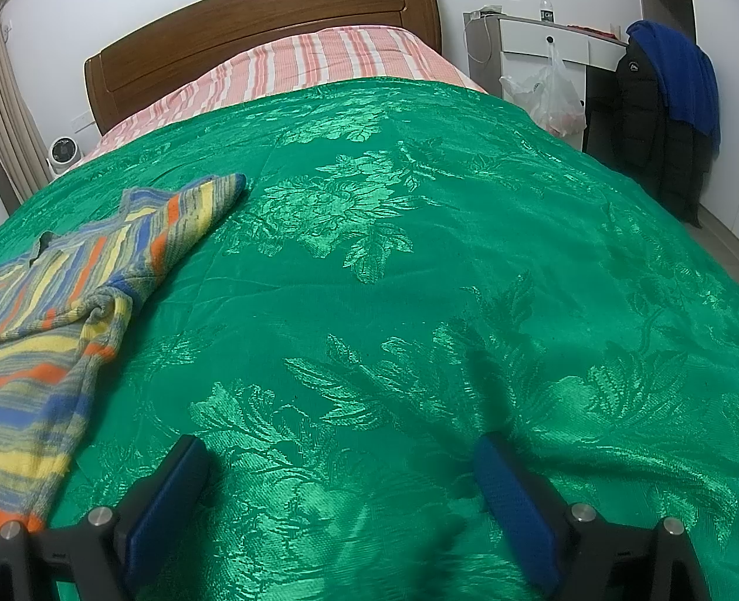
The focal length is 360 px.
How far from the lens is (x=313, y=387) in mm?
124

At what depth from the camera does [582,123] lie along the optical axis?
1.28 metres

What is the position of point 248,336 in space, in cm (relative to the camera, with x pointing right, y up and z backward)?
(-5.1, -1.5, -14.6)

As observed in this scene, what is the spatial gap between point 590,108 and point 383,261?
181.5 cm

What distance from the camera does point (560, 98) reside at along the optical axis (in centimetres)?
119.1

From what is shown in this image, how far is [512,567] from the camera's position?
7.1 cm

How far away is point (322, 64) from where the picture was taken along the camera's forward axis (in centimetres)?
113.5

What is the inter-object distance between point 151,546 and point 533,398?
0.12m

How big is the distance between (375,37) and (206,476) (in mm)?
1565

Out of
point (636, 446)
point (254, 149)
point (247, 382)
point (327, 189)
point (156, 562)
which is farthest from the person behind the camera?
point (254, 149)

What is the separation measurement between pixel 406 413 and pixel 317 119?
1.371ft

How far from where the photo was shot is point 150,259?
183 mm

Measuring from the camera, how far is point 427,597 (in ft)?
0.22

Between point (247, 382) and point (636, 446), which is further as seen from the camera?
point (247, 382)

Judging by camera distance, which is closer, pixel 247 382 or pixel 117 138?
pixel 247 382

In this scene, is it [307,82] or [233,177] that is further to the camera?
[307,82]

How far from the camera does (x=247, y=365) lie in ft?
0.44

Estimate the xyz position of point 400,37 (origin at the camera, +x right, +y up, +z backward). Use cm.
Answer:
(15.3, 107.5, -118.2)

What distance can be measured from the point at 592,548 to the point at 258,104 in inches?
35.62

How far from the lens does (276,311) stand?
0.16 meters

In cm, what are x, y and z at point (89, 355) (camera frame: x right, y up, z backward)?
(-13.0, -2.3, -13.0)

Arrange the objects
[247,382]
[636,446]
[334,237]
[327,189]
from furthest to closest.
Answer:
1. [327,189]
2. [334,237]
3. [247,382]
4. [636,446]

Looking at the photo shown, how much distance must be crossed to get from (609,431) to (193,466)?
13.0 cm
